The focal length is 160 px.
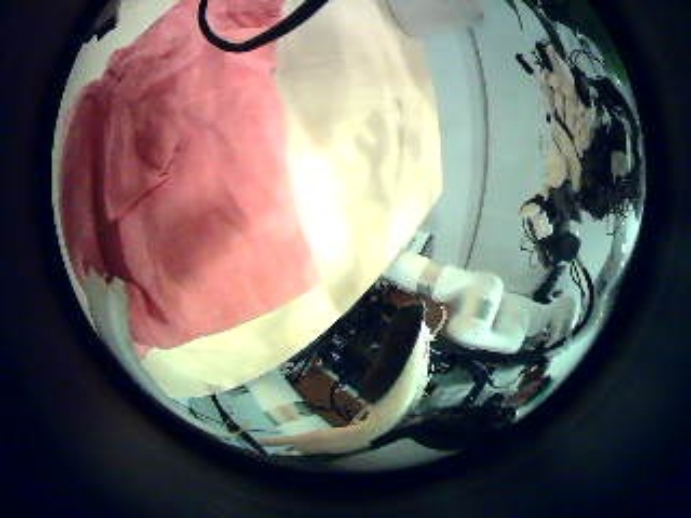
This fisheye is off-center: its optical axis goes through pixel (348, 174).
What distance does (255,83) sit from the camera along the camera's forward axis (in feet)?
0.299

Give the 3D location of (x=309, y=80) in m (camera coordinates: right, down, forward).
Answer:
(-0.046, -0.115, 0.179)

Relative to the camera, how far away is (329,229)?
225 millimetres

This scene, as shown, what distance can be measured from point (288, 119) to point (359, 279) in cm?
30.5

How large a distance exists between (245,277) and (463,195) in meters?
1.220

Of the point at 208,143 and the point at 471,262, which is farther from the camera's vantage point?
the point at 471,262

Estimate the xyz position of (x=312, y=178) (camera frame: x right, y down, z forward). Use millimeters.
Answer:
(-44, 4, 198)

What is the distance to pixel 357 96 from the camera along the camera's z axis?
0.771ft

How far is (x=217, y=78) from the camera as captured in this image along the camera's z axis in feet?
0.237

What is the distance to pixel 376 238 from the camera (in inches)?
12.16

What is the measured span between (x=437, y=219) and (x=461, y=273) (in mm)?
1022

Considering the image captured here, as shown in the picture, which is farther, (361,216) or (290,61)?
(361,216)

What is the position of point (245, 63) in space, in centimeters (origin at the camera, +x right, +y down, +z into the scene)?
(-7.0, -7.6, 8.5)

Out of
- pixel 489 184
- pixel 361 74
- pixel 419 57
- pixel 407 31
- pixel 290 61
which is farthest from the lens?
pixel 489 184

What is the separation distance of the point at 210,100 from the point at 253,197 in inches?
2.60

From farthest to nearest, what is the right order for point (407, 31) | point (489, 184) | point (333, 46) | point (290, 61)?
point (489, 184)
point (407, 31)
point (333, 46)
point (290, 61)

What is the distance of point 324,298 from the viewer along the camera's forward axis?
9.08 inches

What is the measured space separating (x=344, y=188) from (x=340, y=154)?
50 mm

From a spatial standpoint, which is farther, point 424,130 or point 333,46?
point 424,130

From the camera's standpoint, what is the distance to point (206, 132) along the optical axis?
2.96 inches

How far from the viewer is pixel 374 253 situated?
31.0 cm

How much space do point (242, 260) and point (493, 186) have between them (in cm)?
119.7

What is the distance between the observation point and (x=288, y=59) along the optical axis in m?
0.156
